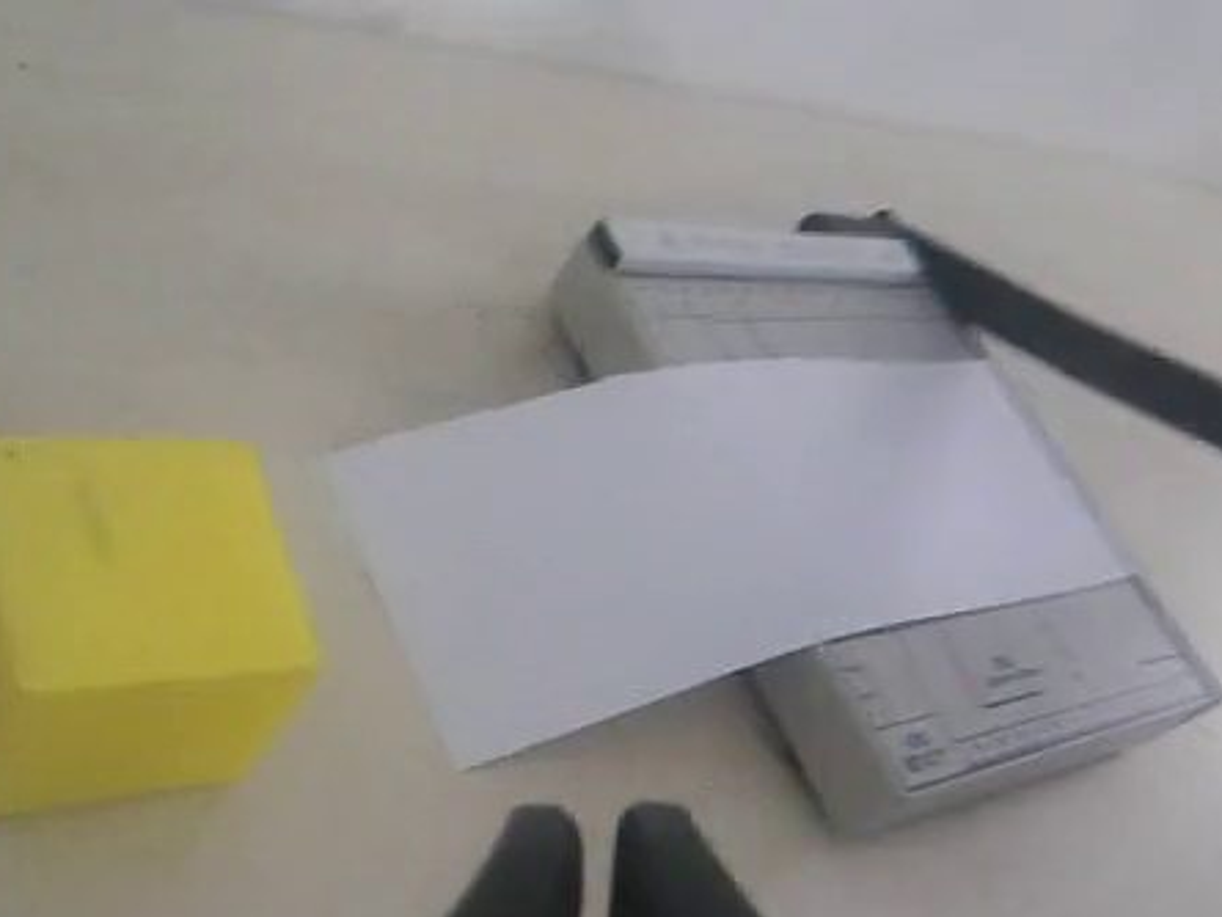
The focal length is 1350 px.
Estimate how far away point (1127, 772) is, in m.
0.50
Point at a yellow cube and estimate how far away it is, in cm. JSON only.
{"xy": [119, 620], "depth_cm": 27.6}
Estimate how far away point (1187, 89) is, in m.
0.79
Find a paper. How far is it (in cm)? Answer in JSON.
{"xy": [711, 538], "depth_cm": 41.9}
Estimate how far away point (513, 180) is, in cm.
52.7
